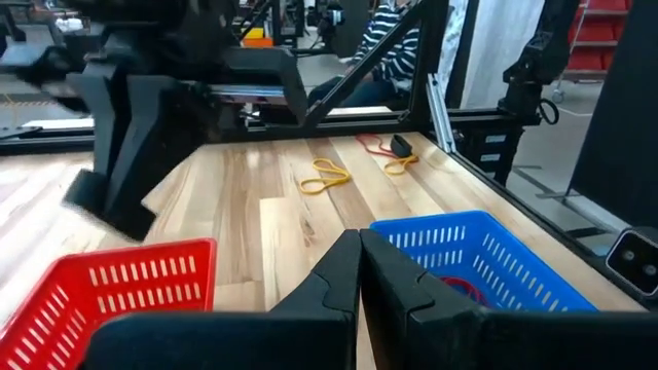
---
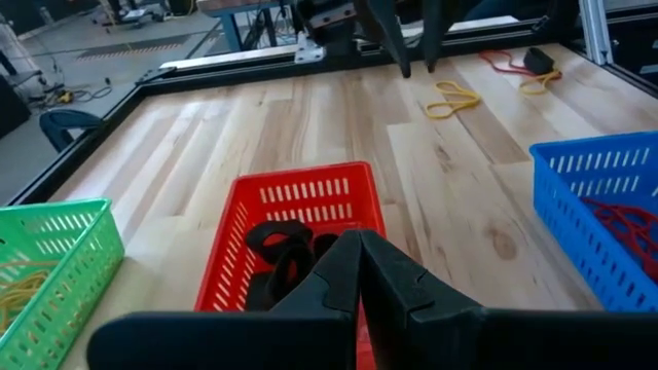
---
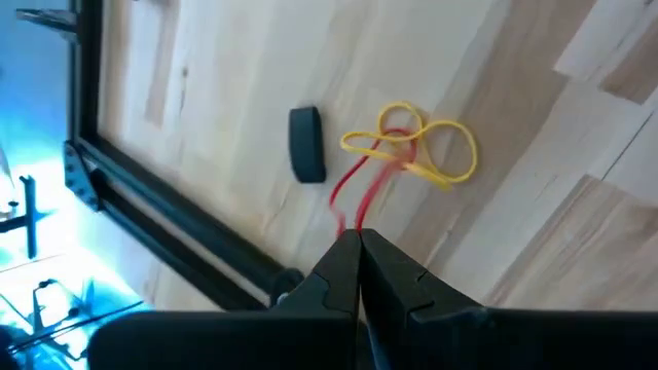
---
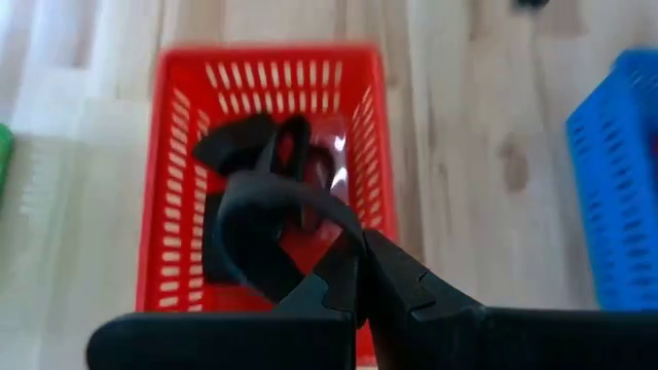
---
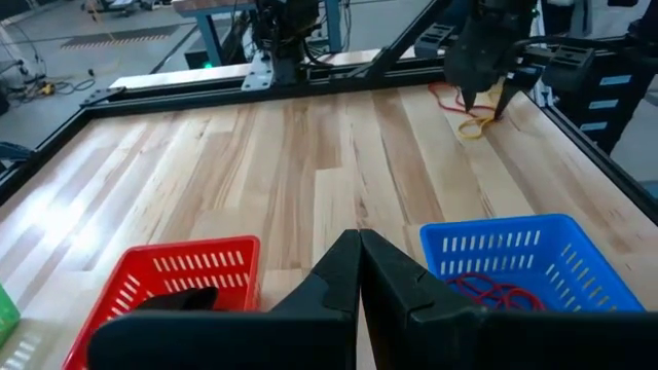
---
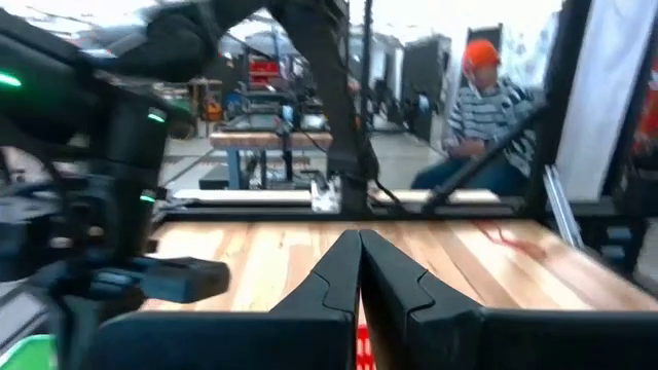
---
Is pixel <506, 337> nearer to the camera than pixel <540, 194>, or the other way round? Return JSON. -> {"result": "pixel <506, 337>"}
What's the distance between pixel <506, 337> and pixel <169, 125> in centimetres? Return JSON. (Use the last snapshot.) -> {"result_cm": 26.1}
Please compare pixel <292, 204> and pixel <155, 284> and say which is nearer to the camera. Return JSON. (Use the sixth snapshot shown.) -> {"result": "pixel <155, 284>"}
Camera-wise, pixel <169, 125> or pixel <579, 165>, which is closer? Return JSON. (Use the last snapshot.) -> {"result": "pixel <169, 125>"}
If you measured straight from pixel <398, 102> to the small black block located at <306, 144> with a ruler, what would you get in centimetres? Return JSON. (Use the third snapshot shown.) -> {"result_cm": 6.9}
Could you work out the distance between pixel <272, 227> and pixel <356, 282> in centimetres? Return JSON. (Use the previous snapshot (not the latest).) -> {"result_cm": 28.7}
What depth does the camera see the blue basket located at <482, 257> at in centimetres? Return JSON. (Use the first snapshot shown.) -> {"result_cm": 29.9}
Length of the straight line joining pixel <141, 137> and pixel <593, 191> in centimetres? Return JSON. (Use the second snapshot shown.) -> {"result_cm": 54.3}
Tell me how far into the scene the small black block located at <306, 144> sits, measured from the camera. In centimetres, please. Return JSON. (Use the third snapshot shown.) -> {"result_cm": 23.7}
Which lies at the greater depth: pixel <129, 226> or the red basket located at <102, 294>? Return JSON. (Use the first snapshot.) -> {"result": "red basket located at <102, 294>"}
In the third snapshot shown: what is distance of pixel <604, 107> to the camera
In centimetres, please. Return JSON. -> {"result_cm": 16.9}
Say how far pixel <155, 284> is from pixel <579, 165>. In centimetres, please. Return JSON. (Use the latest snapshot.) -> {"result_cm": 285.9}
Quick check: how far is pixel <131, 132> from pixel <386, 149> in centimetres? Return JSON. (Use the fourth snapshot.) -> {"result_cm": 17.0}
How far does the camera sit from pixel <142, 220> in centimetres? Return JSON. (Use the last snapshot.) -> {"result_cm": 23.0}
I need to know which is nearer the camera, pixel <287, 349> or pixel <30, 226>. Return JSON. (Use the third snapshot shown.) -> {"result": "pixel <287, 349>"}
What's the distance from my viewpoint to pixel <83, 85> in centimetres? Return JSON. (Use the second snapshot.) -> {"result_cm": 344.8}
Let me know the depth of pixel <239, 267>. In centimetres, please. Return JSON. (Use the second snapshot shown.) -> {"result_cm": 23.8}
